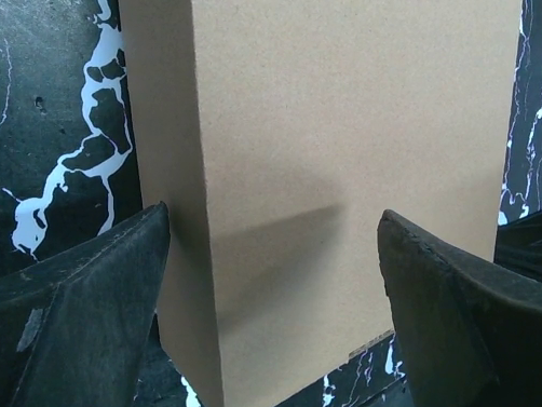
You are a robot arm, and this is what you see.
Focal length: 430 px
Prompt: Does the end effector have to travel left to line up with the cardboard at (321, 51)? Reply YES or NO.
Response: NO

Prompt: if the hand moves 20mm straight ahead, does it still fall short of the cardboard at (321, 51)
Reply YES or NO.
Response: YES

